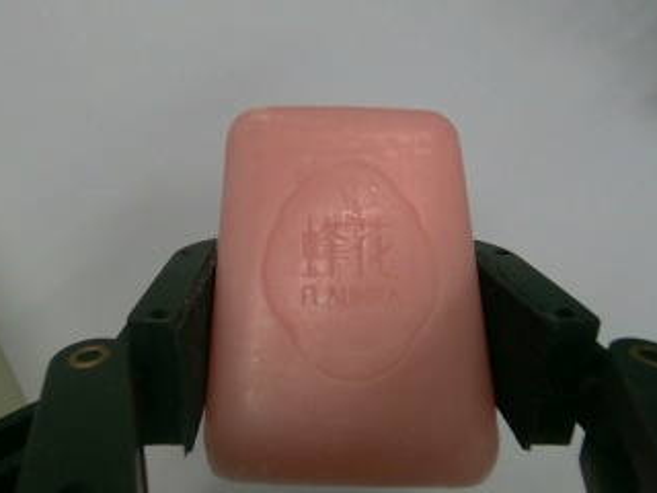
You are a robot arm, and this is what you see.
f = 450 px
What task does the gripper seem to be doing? Gripping a bar of soap
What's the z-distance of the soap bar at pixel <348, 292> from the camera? 8.1 cm
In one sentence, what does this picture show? A close view of a pink embossed soap bar held between the black jaws of a gripper against a plain pale background.
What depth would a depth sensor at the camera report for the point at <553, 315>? 7.1 cm
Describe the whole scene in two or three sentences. A pink, rounded rectangular bar of soap sits between two dark gripper jaws, one on each side. Its face is embossed with an oval-like outline around Chinese characters and Latin lettering. The background is a plain, pale grey surface.
